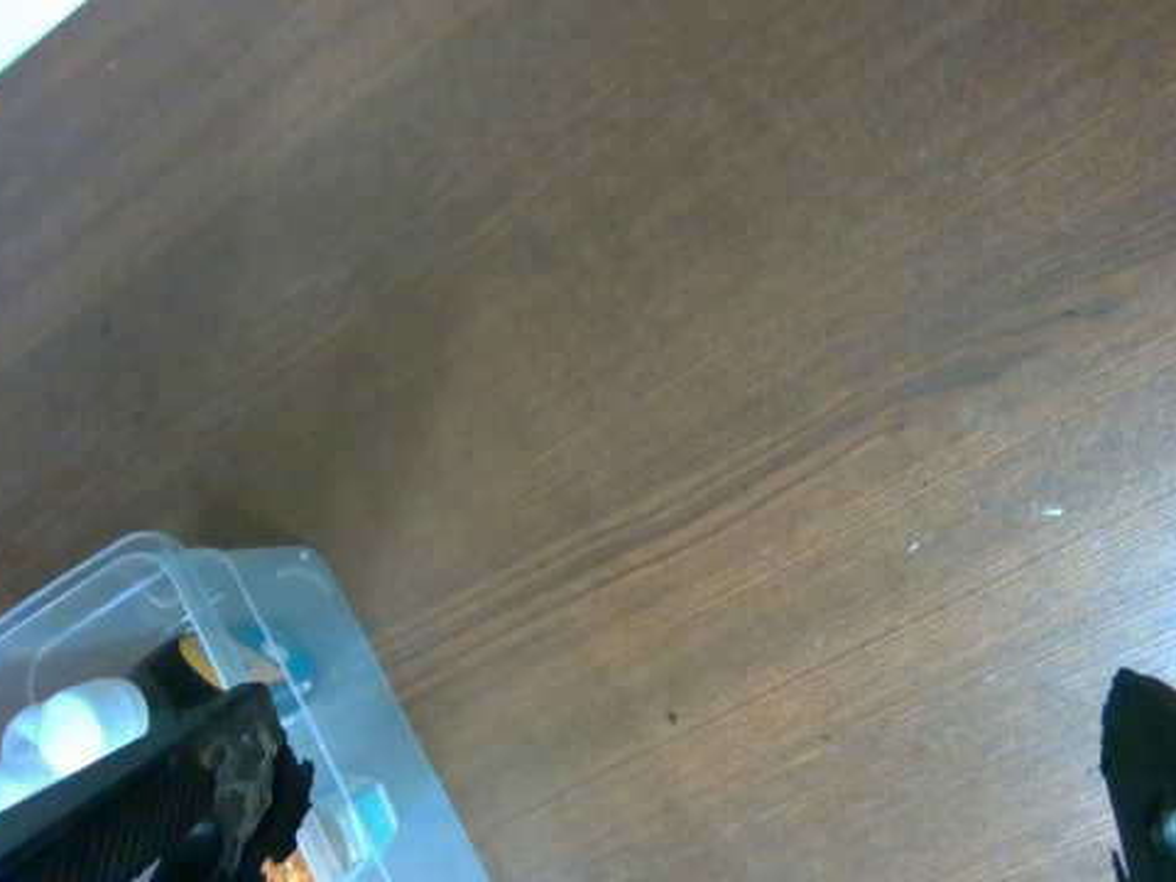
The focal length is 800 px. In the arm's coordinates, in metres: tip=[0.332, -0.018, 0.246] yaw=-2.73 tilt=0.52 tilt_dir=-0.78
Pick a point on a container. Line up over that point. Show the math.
Container: pixel (258, 601)
Where the gripper would land: (787, 547)
Gap right in the picture ≈ -0.212 m
Gap up in the picture ≈ -0.022 m
Picture right, in the arm's axes = (cos(yaw), sin(yaw)) = (cos(-2.73), sin(-2.73)) = (-0.916, -0.400)
Picture up, in the arm's axes = (-sin(yaw), cos(yaw)) = (0.400, -0.916)
Move = gap right × picture right + gap up × picture up = -0.212 × (-0.916, -0.400) + (-0.022) × (0.400, -0.916) = (0.185, 0.105) m
Target = tip + move = (0.332, -0.018) + (0.185, 0.105) = (0.517, 0.087) m
Length of the move = √(0.185² + 0.105²) = 0.213 m
Lined up to begin with (within 0.02 m)? 0.213 ≥ 0.02, so no
